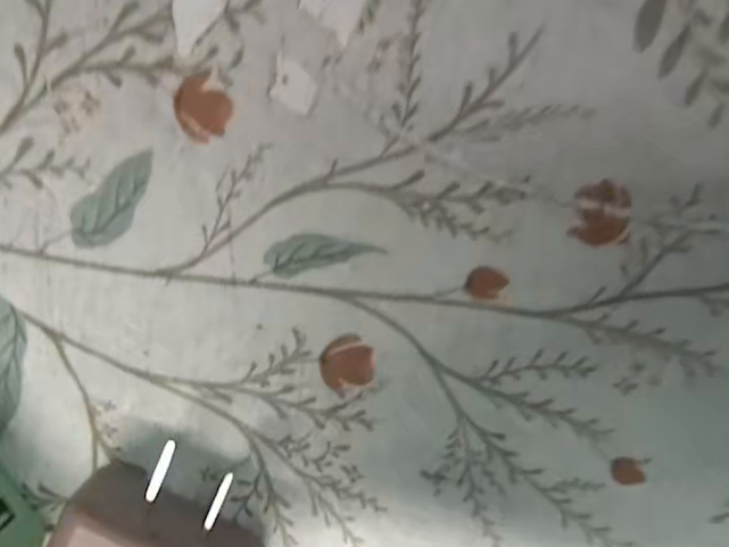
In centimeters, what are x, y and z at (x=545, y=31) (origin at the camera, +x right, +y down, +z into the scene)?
(3.3, -4.2, 15.6)

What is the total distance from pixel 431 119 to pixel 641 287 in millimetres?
52

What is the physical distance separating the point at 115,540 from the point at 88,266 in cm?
5.5

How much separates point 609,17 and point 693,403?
0.073 metres

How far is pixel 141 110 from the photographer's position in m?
0.157

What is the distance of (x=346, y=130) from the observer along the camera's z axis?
15.8 centimetres

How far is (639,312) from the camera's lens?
6.29 inches

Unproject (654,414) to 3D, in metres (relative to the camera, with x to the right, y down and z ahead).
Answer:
(0.059, 0.028, 0.161)

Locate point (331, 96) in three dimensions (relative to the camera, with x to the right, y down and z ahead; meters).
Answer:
(-0.007, -0.032, 0.157)

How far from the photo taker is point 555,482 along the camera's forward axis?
0.532 ft

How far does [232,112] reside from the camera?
0.157 m

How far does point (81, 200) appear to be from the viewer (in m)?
0.159

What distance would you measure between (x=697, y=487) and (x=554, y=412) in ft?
0.109

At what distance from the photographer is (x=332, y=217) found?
0.159 m

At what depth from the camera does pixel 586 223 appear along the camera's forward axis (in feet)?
0.521

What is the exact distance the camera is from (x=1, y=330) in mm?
160

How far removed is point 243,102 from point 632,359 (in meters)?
0.093

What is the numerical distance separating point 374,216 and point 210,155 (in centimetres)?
3.5
